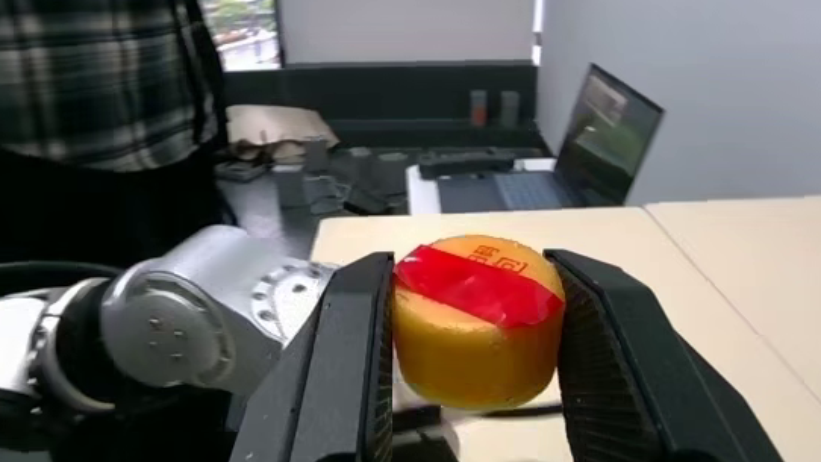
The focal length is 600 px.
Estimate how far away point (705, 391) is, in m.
0.07
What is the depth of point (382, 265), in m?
0.09
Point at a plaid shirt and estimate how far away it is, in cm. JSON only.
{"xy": [53, 31], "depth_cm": 57.9}
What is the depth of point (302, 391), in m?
0.07
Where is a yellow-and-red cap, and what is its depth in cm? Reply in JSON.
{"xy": [477, 321], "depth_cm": 8.5}
